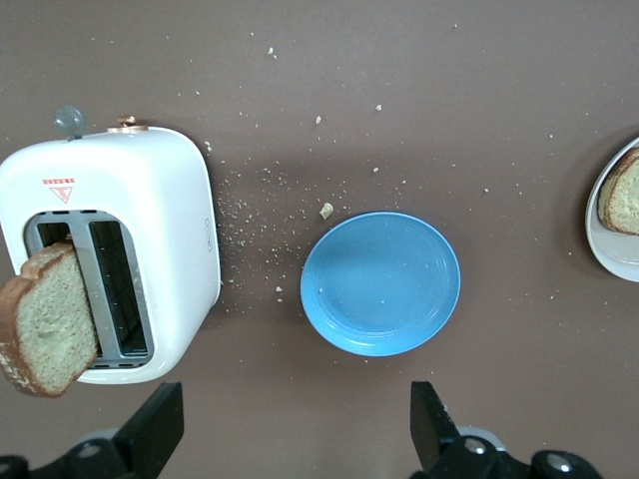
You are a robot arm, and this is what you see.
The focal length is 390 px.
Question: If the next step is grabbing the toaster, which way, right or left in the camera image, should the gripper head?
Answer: left

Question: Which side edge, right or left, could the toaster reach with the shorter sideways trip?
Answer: left

